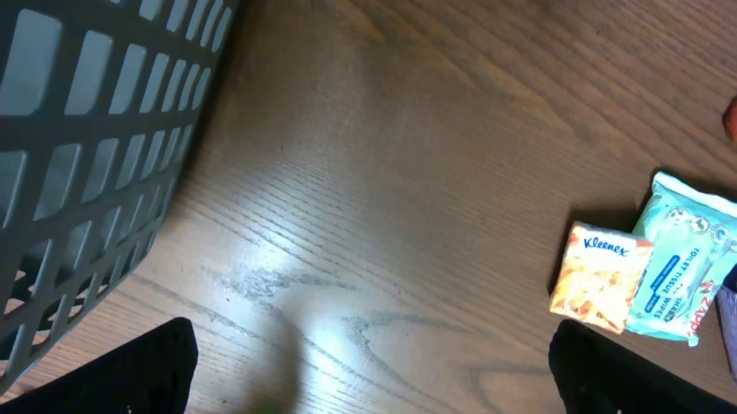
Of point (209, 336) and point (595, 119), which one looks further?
point (209, 336)

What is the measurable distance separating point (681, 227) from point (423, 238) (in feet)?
0.633

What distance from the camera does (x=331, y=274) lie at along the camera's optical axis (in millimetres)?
308

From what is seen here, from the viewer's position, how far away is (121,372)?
72 millimetres

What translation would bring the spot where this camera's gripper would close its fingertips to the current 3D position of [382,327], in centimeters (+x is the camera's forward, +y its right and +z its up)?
(22.6, 1.1, -6.9)

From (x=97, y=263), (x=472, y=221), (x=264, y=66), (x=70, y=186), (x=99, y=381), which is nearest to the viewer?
(x=99, y=381)

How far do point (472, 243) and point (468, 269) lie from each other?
2.3 cm

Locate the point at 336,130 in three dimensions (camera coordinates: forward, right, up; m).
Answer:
(0.283, -0.026, 0.058)

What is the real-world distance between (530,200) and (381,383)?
20.5 centimetres

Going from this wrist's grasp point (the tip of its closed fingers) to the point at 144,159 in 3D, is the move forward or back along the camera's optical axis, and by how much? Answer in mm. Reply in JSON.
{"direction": "forward", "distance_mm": 83}

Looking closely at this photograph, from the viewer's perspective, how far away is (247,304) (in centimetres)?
31.2

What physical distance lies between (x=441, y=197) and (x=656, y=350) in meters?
0.248

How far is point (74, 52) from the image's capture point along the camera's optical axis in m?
0.102

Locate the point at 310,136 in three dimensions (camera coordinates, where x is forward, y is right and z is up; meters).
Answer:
(0.283, -0.046, 0.054)

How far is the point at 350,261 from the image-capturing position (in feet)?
1.006

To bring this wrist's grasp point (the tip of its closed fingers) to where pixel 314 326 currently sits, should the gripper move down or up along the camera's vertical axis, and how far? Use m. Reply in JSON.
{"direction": "down", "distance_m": 0.067}

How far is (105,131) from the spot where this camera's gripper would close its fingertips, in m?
0.119

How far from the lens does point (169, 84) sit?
6.78 inches

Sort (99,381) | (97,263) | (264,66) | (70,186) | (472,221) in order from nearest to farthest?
1. (99,381)
2. (70,186)
3. (97,263)
4. (264,66)
5. (472,221)

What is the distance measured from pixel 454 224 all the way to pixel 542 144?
0.093m

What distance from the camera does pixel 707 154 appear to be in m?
0.296

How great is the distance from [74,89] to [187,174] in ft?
0.613

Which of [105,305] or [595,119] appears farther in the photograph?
[105,305]

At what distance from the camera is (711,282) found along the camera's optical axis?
0.916 feet

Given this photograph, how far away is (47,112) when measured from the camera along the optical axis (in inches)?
3.98

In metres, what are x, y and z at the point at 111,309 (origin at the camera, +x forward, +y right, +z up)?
(0.308, -0.217, -0.085)
